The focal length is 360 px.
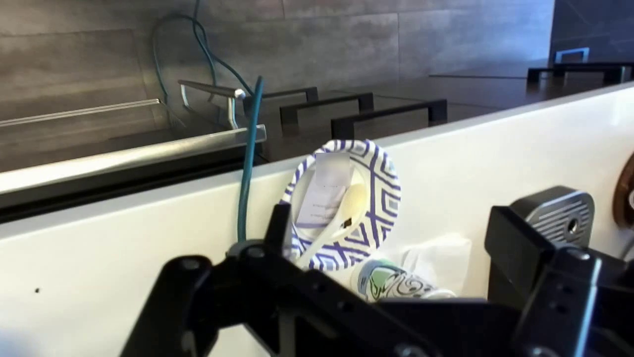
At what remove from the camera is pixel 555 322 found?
79mm

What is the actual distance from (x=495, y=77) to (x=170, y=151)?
1033mm

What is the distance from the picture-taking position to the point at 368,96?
30.87 inches

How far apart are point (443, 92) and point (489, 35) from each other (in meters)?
0.805

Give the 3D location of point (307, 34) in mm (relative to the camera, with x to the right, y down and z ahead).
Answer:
(-38, -479, 1201)

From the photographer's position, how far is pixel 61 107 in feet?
3.191

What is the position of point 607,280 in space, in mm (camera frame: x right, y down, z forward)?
(88, 31, 111)

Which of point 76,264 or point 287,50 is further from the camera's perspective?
point 287,50

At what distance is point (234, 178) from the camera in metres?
0.371

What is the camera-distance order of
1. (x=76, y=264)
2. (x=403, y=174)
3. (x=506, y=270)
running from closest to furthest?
(x=506, y=270) → (x=76, y=264) → (x=403, y=174)

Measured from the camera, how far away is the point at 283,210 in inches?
5.82

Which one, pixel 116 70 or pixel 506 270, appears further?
pixel 116 70

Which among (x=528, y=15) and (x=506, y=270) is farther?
(x=528, y=15)

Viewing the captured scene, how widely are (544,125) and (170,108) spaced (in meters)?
0.946

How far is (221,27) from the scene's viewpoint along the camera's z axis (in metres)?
1.086

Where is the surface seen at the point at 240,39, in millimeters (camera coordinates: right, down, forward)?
(-241, -430, 1118)

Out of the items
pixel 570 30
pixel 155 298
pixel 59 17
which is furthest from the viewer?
pixel 570 30

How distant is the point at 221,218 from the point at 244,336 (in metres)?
0.147

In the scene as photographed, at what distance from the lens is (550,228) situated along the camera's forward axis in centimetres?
56.2

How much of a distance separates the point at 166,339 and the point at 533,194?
24.68 inches

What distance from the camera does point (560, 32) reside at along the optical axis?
169.2 cm

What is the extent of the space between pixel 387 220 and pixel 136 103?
900 mm

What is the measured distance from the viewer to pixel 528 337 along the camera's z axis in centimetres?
7.3
